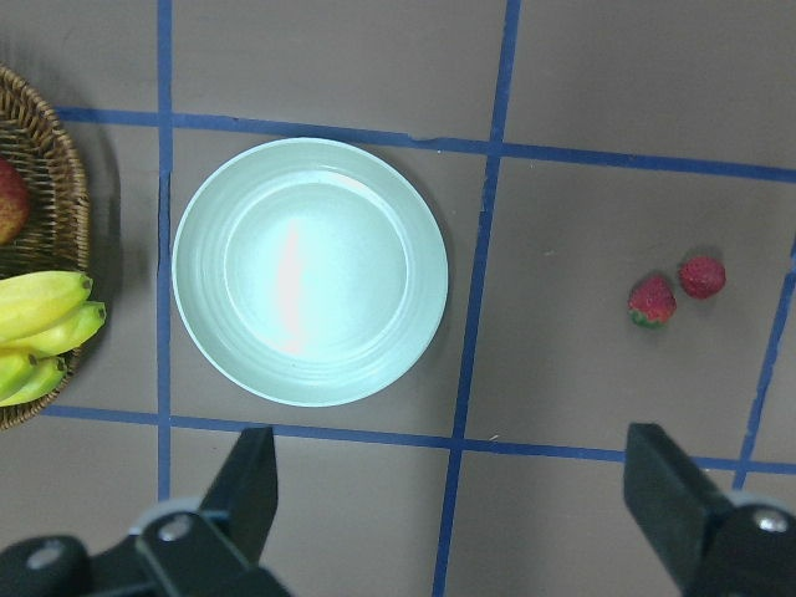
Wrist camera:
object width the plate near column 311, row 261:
19.7 centimeters
